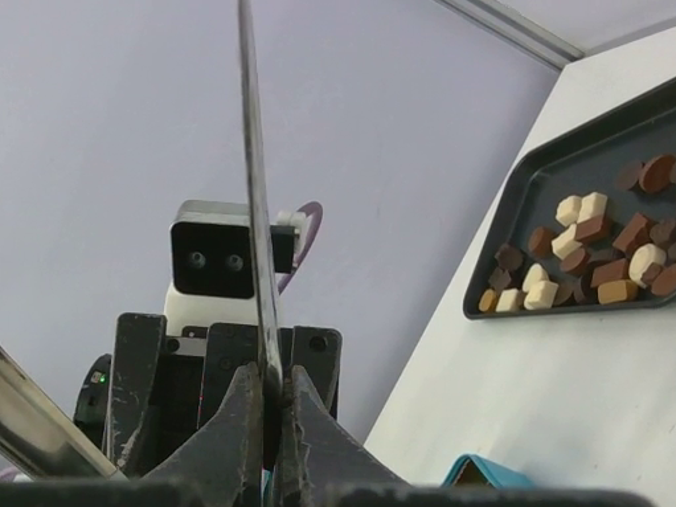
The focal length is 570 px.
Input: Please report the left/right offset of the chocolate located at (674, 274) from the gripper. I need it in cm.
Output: right 31.0
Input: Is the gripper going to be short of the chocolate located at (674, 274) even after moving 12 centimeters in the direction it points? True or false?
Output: True.
